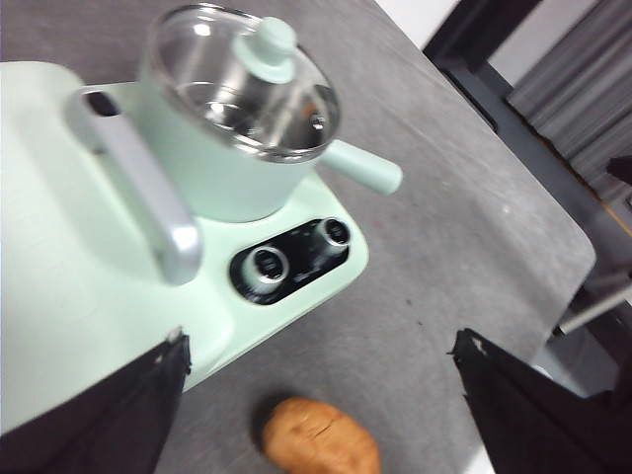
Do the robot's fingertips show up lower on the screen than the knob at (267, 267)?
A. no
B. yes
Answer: B.
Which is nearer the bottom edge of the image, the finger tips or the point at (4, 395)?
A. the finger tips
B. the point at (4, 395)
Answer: B.
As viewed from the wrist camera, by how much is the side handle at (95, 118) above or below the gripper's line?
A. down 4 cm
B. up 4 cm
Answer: B.
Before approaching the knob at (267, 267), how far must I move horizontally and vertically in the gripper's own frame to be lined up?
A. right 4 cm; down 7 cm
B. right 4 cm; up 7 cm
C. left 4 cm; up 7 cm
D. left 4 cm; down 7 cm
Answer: D.
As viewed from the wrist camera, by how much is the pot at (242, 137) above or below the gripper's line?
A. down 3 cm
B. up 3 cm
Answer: B.
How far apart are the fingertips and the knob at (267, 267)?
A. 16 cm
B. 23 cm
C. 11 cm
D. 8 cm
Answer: B.
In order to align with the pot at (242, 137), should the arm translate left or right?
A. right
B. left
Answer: B.
